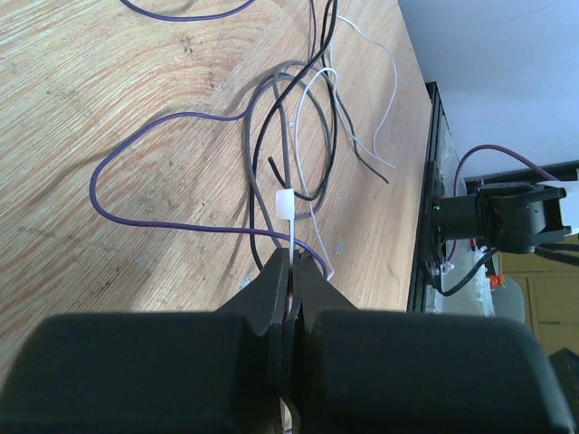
Can you tell how far pixel (277,117) is from the camera?
(a) 238 millimeters
(b) 345 millimeters

a

Need depth of pixel (481,139) from the camera.
(a) 183 millimeters
(b) 776 millimeters
(c) 89 millimeters
(d) 377 millimeters

b

When you look at this picture and think about how far things are from the camera, which would you say is nearer, pixel (125,165) or pixel (54,419)?
(a) pixel (125,165)
(b) pixel (54,419)

b

How far is pixel (361,198) from where the picture was taken?
(a) 686 millimeters
(b) 338 millimeters
(c) 167 millimeters

b

If I'm looking through this camera, how far away is pixel (202,202)?
(a) 807 millimeters
(b) 378 millimeters
(c) 177 millimeters
(d) 1723 millimeters

c

Tell me the distance between pixel (498,163) and pixel (202,202).
(a) 181 millimeters
(b) 389 millimeters
(c) 833 millimeters

c

